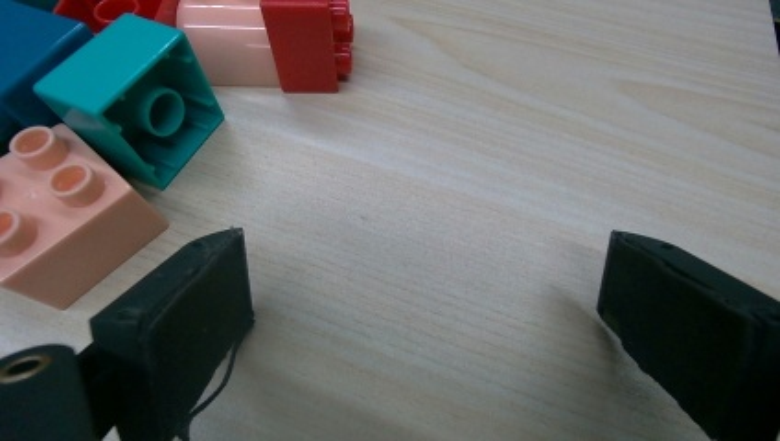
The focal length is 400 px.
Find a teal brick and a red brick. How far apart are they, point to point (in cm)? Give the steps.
Teal brick: pixel (138, 98), depth ≈ 10.2 cm
Red brick: pixel (308, 43), depth ≈ 12.0 cm
Difference across the image ≈ 4.6 cm
Depth difference = 12.0 - 10.2 = 1.8 cm
Straight-line distance = sqrt(difference across the image^2 + depth difference^2) = sqrt(4.6^2 + 1.8^2) = 4.9 cm
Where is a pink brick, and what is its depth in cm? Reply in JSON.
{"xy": [63, 212], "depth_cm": 9.1}
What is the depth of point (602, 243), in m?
0.11
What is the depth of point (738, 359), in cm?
5.7
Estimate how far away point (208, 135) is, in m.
0.13
